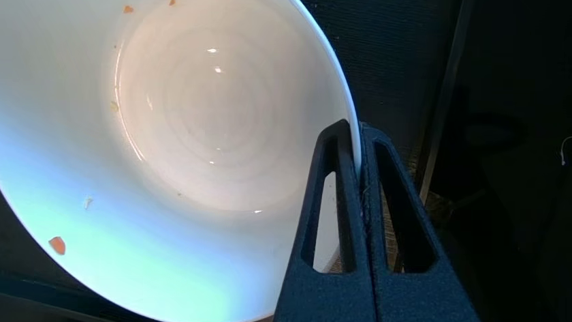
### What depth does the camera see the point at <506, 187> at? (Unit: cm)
18.9 centimetres or so.

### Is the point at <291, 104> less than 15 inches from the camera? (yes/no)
yes

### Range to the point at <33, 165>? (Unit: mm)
Roughly 156 millimetres.

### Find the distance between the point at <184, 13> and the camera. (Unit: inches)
It's roughly 6.4 inches from the lens.

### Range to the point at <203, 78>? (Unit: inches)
The camera is 6.8 inches from the point at <203, 78>.

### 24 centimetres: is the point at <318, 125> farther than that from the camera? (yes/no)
no

